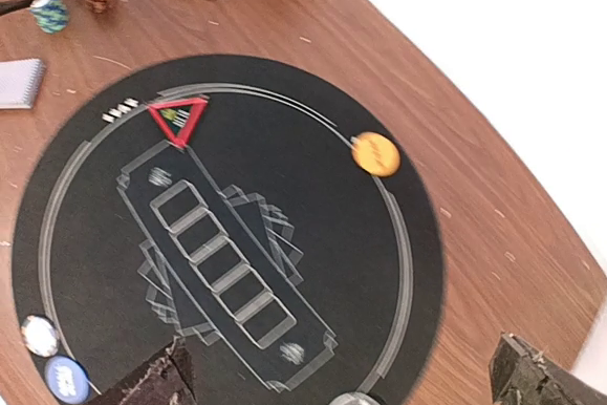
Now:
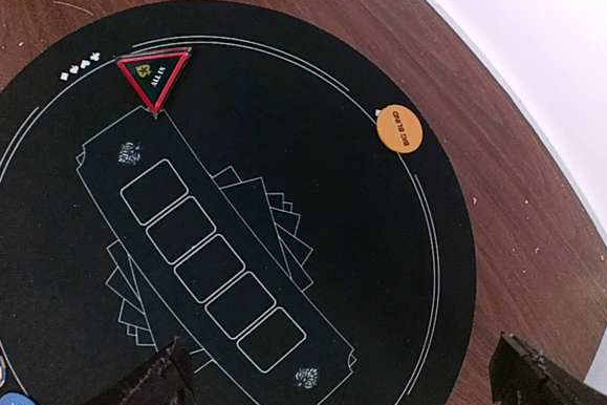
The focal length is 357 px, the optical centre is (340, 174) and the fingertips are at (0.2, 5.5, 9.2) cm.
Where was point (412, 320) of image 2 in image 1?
[385, 312]
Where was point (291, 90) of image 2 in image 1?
[286, 126]
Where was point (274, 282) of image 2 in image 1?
[271, 278]
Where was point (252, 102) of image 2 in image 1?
[254, 137]
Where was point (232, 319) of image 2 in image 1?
[238, 305]
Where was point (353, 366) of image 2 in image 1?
[335, 349]
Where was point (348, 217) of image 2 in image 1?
[332, 228]
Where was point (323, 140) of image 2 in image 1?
[311, 165]
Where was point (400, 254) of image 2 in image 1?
[376, 258]
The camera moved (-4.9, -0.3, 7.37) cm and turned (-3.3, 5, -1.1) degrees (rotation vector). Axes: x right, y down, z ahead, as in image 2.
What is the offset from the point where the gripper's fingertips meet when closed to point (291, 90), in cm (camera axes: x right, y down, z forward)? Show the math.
Same point in image 1: (286, 126)
Lens distortion: small
With the camera's turn undone = (286, 126) rotated by (3.3, -5, 1.1) degrees = (254, 102)
Parallax in x = 254 − 291 = -37 px
Pixels from centre = 254 − 340 = -86 px
Depth = (focal length × move right − pixels from centre × move ahead) / parallax = (357 × (-4.9) − (-86) × 7.37) / (-37) = (-1749.3 − (-633.82)) / (-37) = -1115.48 / (-37) = 30.1 cm
Right of the camera ≈ -4.2 cm
Down from the camera ≈ -7.3 cm
From the fingertips = (right, down, depth) − fingertips = (-4.2, -7.3, 30.1) − (0.2, 5.5, 9.2) = (-4.4, -12.8, 20.9) cm
If I closed now, would that point be between the fingertips? no
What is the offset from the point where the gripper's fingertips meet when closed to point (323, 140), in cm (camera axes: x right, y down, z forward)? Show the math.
Same point in image 1: (311, 165)
Lens distortion: small
With the camera's turn undone = (311, 165) rotated by (3.3, -5, 1.1) degrees = (280, 143)
Parallax in x = 280 − 323 = -43 px
Pixels from centre = 280 − 340 = -60 px
Depth = (focal length × move right − pixels from centre × move ahead) / parallax = (357 × (-4.9) − (-60) × 7.37) / (-43) = (-1749.3 − (-442.2)) / (-43) = -1307.1 / (-43) = 30.4 cm
Right of the camera = (x − centre x) × depth / focal length = (323 − 340) × 30.4 / 357 = -1.4 cm
Down from the camera = (y − centre y) × depth / focal length = (140 − 174) × 30.4 / 357 = -2.9 cm
From the fingertips = (right, down, depth) − fingertips = (-1.4, -2.9, 30.4) − (0.2, 5.5, 9.2) = (-1.6, -8.4, 21.2) cm
If I closed now, would that point be between the fingertips? no
